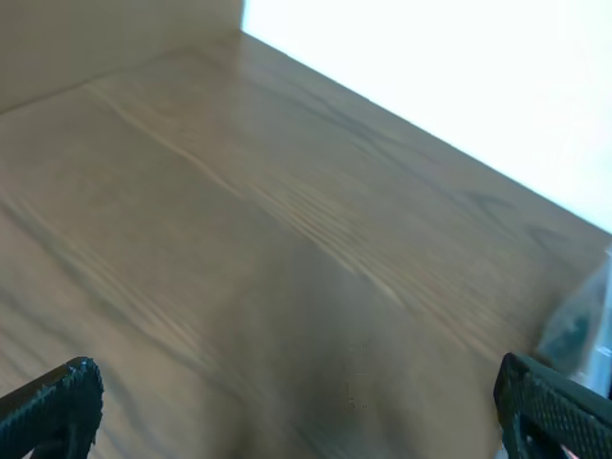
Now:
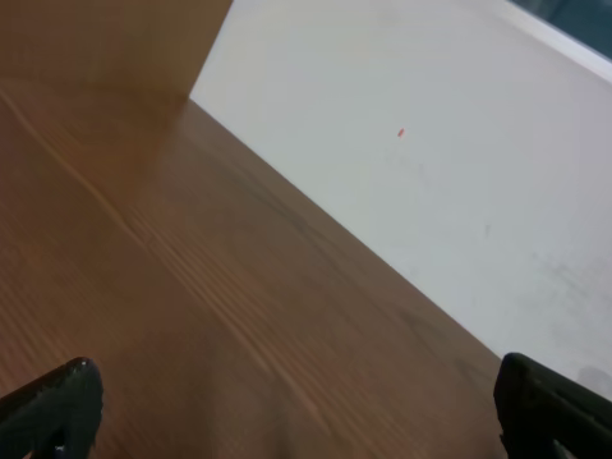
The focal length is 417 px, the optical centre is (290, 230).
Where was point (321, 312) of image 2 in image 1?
[392, 213]
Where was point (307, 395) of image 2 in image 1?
[385, 284]
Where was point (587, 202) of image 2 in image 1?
out of view
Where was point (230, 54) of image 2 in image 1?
out of view
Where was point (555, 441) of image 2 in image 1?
on the gripper
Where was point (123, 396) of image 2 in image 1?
[256, 309]
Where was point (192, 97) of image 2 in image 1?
[244, 29]
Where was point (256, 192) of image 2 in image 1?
[321, 113]
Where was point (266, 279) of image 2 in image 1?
[341, 196]
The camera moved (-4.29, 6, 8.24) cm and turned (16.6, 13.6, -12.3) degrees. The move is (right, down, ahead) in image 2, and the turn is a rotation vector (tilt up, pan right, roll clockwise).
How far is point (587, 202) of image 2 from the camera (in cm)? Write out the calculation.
In image 1: out of view, so can't triangulate
Depth by eye ≈ 52.0 cm
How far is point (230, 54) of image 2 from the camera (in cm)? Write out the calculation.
In image 1: out of view, so can't triangulate
Depth by eye ≈ 70.6 cm
